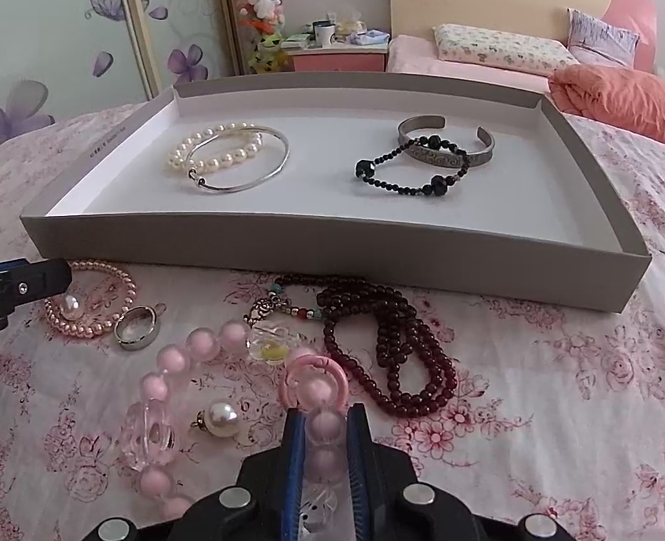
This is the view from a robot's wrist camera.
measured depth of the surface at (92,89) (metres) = 1.085
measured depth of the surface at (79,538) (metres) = 0.092
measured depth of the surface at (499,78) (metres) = 1.308
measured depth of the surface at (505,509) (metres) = 0.098
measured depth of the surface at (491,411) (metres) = 0.123
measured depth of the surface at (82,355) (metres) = 0.151
